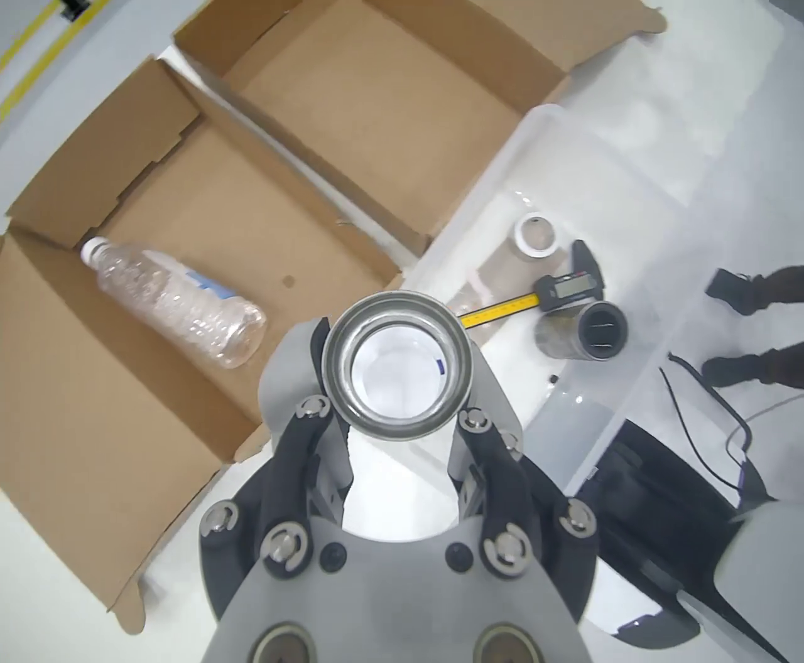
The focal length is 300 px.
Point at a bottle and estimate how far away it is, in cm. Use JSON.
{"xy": [175, 301], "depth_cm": 25.3}
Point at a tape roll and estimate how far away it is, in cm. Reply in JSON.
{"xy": [536, 234], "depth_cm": 31.7}
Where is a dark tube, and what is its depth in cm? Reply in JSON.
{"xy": [599, 333], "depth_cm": 26.4}
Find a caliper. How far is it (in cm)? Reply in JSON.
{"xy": [565, 289], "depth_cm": 30.4}
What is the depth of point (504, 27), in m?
0.263
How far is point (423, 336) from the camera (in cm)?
10.4
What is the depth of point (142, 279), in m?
0.251
